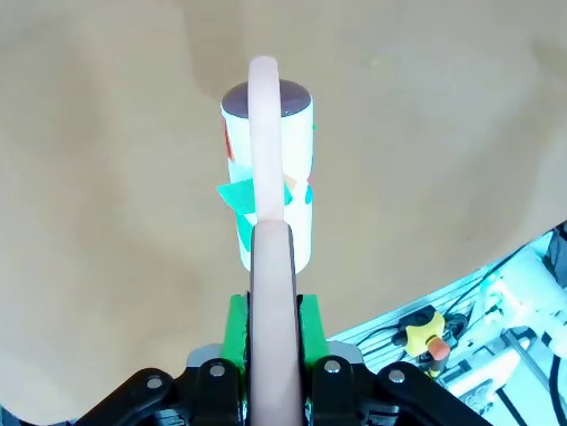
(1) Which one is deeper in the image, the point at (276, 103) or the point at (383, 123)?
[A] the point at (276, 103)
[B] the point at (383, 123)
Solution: B
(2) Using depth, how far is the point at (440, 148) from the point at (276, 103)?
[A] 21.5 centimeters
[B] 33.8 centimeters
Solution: B
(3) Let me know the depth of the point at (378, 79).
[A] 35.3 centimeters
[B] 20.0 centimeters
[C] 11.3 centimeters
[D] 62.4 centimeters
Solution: A
